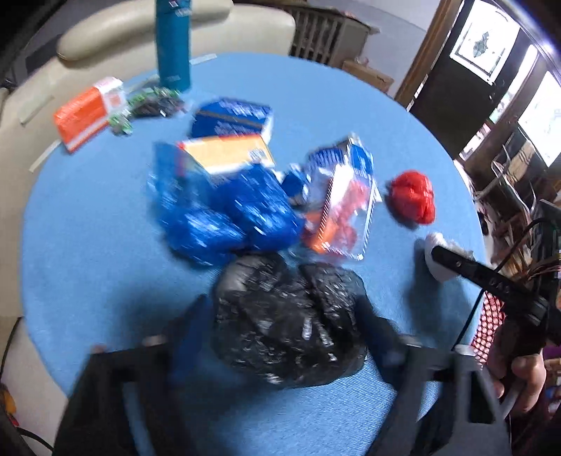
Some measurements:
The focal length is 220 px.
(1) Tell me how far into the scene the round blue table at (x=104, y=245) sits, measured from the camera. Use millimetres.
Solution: 158 mm
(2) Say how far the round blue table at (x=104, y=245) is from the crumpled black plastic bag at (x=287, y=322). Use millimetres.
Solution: 187 mm
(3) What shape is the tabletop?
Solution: The tabletop is round.
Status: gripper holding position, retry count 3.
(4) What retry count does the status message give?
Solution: The retry count is 3.
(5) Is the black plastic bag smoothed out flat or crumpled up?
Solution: The black plastic bag is crumpled up.
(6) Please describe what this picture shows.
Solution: A blue table holds crumpled plastic bags, wrappers and small packages, with dark gripper fingers blurred in the foreground and another black device held by a hand at the right.
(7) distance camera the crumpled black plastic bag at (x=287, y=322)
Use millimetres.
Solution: 102 mm
